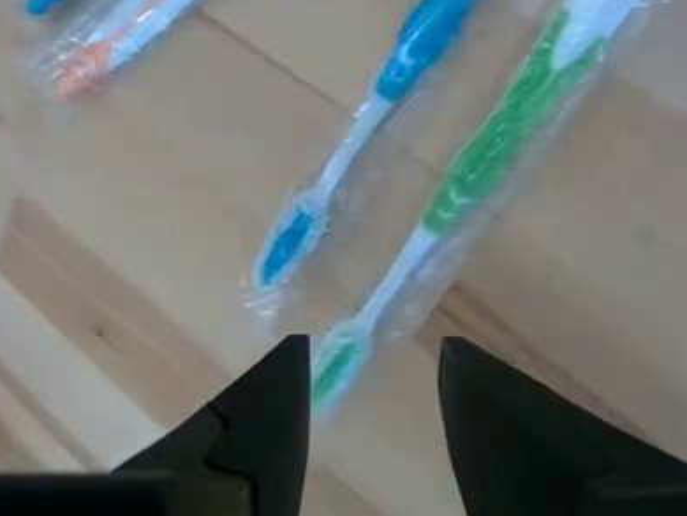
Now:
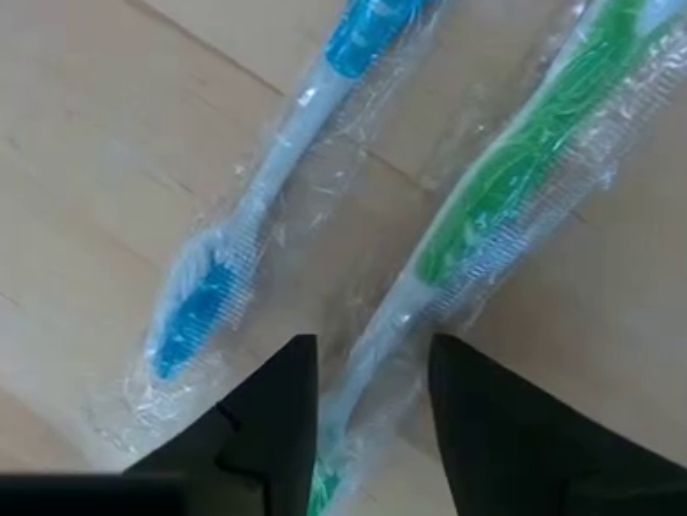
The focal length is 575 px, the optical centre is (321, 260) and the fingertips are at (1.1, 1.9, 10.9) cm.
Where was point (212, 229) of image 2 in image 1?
[302, 192]
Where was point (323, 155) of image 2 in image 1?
[373, 150]
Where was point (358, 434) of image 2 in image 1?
[381, 333]
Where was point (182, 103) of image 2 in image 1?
[288, 117]
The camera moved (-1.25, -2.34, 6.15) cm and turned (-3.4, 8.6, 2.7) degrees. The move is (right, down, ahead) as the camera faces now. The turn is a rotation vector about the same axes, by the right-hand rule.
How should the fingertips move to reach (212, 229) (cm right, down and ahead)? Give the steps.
In image 1: (302, 192)
Lens distortion: small
With the camera's turn undone = (302, 192) rotated by (3.4, -8.6, -2.7) degrees = (210, 159)
Shift in y = 159 - 229 = -70 px
Pixels from centre = 159 - 260 = -101 px
Depth = (focal length * move down - pixels from centre * move ahead) / shift = (575 * (-2.34) - (-101) * 6.15) / (-70) = (-1345.5 - (-621.15)) / (-70) = -724.35 / (-70) = 10.3 cm
Right of the camera = (x - centre x) * depth / focal length = (212 - 321) * 10.3 / 575 = -2.0 cm
Down from the camera = (y - centre y) * depth / focal length = (229 - 260) * 10.3 / 575 = -0.6 cm
From the fingertips = (right, down, depth) - fingertips = (-2.0, -0.6, 10.3) - (1.1, 1.9, 10.9) = (-3.1, -2.5, -0.6) cm
If I closed now, would that point be between the fingertips? no
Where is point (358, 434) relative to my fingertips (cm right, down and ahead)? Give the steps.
In image 1: (381, 333)
Lens distortion: small
With the camera's turn undone = (381, 333) rotated by (3.4, -8.6, -2.7) degrees = (297, 297)
Shift in y = 297 - 434 = -137 px
Pixels from centre = 297 - 260 = 37 px
Depth = (focal length * move down - pixels from centre * move ahead) / shift = (575 * (-2.34) - 37 * 6.15) / (-137) = (-1345.5 - 227.55) / (-137) = -1573.05 / (-137) = 11.5 cm
Right of the camera = (x - centre x) * depth / focal length = (358 - 321) * 11.5 / 575 = 0.7 cm
Down from the camera = (y - centre y) * depth / focal length = (434 - 260) * 11.5 / 575 = 3.5 cm
From the fingertips = (right, down, depth) - fingertips = (0.7, 3.5, 11.5) - (1.1, 1.9, 10.9) = (-0.4, 1.6, 0.6) cm
If I closed now, would that point be between the fingertips? maybe
